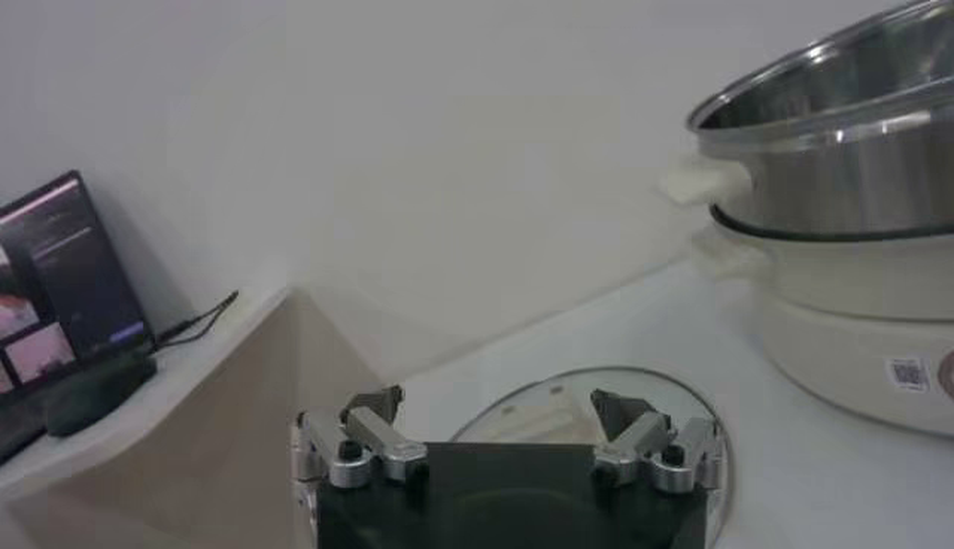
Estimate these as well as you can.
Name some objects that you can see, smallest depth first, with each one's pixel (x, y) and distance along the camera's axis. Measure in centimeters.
stainless steel steamer pot: [848, 136]; 24.3 cm
white electric cooker: [825, 172]; 26.0 cm
black laptop: [69, 306]; 64.8 cm

